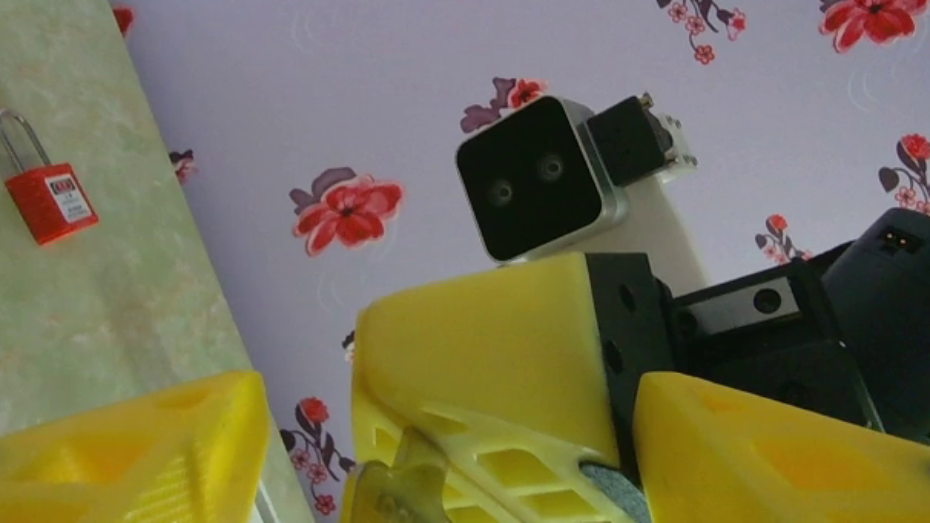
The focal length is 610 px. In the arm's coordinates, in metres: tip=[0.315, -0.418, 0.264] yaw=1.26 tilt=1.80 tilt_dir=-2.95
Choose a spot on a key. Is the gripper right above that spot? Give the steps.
Key: pixel (398, 506)
Going straight down, the gripper lands at: (450, 364)
Gap right in the image ≈ 0.015 m (as if seen from straight overhead; perspective puts the point's pixel left of the landing spot)
Gap up in the image ≈ -0.002 m
Image right, in the arm's axes = (cos(yaw), sin(yaw)) = (cos(1.26), sin(1.26)) = (0.306, 0.952)
Image up, in the arm's axes = (-sin(yaw), cos(yaw)) = (-0.952, 0.306)
Move = gap right * image right + gap up * image up = 0.015 * (0.306, 0.952) + (-0.002) * (-0.952, 0.306) = (0.006, 0.014) m
Target = tip + move = (0.315, -0.418) + (0.006, 0.014) = (0.321, -0.404) m
Distance to move = sqrt(0.006^2 + 0.014^2) = 0.015 m
Lined up (within 0.02 m)? 0.015 < 0.02, so yes
